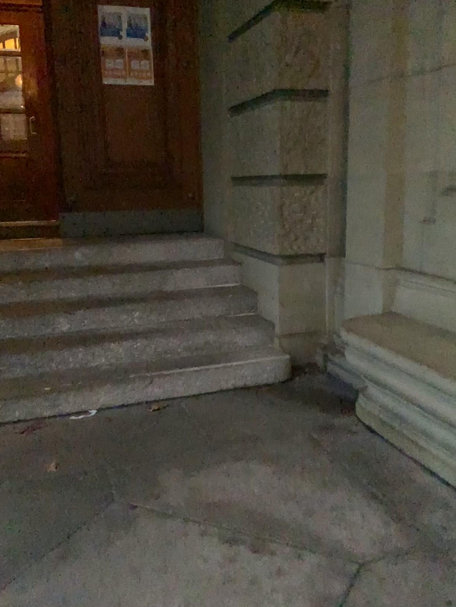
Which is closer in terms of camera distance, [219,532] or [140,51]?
[219,532]

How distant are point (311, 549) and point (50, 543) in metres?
0.91

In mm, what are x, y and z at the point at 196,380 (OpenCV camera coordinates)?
(-186, 456, 3545)

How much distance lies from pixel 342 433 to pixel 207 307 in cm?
151

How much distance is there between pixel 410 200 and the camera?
3.20 m

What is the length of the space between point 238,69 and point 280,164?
0.88m

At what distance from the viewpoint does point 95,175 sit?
4945mm

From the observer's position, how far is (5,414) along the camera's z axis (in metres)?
3.19

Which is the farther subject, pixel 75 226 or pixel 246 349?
pixel 75 226

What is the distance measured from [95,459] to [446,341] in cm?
168

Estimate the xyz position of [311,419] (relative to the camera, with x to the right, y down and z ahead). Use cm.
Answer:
(44, 61, 312)

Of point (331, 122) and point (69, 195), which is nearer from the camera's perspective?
point (331, 122)

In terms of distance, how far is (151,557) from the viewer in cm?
201

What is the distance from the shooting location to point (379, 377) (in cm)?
285

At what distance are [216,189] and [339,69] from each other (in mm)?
1595

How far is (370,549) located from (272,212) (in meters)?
2.34

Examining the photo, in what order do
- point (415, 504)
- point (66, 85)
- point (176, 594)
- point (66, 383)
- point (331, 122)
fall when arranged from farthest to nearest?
point (66, 85) > point (331, 122) > point (66, 383) > point (415, 504) > point (176, 594)

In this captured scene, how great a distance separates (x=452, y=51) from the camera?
2.80m

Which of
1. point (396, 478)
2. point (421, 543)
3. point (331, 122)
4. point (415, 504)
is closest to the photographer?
point (421, 543)

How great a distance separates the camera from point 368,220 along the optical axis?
11.1ft

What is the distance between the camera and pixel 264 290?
4117mm

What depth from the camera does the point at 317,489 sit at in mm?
2403

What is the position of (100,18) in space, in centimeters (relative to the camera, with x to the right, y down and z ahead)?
(-103, -231, 475)
